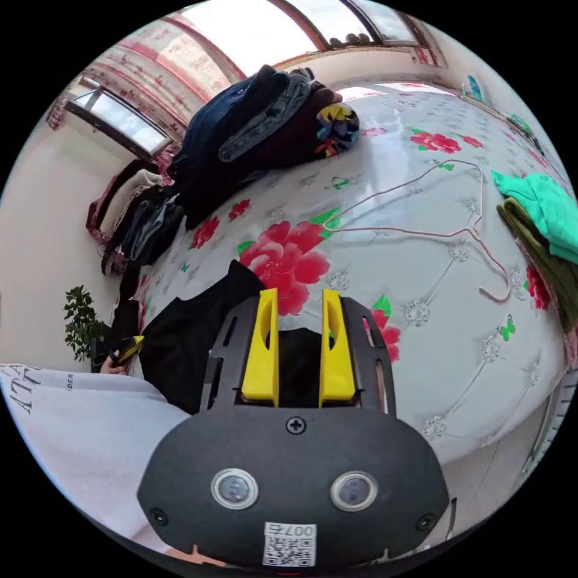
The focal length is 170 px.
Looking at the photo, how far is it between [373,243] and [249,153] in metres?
0.43

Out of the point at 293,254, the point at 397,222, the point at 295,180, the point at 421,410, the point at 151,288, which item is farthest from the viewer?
the point at 151,288

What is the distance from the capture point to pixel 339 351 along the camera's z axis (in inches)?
2.90

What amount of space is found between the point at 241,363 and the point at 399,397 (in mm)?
194

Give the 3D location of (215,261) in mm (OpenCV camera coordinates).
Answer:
(-196, -89, 418)

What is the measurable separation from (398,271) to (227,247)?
0.39m

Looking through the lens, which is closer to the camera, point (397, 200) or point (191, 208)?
point (397, 200)

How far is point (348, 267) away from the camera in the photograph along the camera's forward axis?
9.45 inches

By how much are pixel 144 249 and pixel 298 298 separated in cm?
84.6

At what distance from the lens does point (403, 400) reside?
14.7 centimetres

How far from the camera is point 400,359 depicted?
0.17 m

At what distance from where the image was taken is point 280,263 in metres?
0.30

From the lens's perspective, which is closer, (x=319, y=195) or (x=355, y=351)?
(x=355, y=351)

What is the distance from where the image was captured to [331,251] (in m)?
0.26

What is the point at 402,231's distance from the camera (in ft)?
0.70

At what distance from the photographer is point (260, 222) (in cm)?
38.3

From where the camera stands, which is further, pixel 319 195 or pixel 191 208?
pixel 191 208

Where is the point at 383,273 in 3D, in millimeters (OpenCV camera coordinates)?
(130, -29, 212)

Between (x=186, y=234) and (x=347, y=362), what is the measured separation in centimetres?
77.9

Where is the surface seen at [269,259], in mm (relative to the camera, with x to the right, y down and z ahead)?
(-39, -68, 322)

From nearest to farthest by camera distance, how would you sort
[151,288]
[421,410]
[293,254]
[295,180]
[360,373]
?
[360,373]
[421,410]
[293,254]
[295,180]
[151,288]

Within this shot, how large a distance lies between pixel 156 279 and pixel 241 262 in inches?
22.77

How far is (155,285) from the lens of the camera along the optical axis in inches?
24.40
